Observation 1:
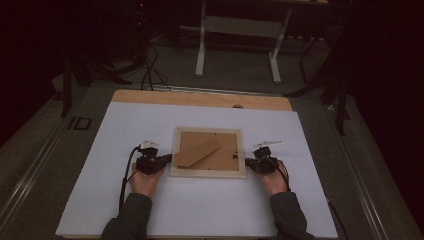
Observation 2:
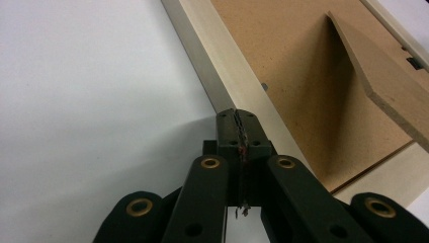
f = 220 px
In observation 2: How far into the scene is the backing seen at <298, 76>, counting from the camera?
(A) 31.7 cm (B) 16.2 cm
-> (B)
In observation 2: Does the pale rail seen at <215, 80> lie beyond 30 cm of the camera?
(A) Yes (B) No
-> (B)
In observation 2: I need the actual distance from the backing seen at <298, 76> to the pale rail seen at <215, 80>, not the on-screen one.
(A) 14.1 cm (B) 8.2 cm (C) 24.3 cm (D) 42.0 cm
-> (B)
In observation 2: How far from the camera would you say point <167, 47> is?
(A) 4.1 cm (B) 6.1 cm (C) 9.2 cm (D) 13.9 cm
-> (D)
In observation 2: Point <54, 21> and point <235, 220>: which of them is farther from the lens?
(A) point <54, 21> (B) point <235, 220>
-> (A)
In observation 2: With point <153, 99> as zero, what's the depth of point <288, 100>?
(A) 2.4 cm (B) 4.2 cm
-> (A)
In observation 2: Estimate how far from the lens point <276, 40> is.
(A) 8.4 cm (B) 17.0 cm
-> (B)
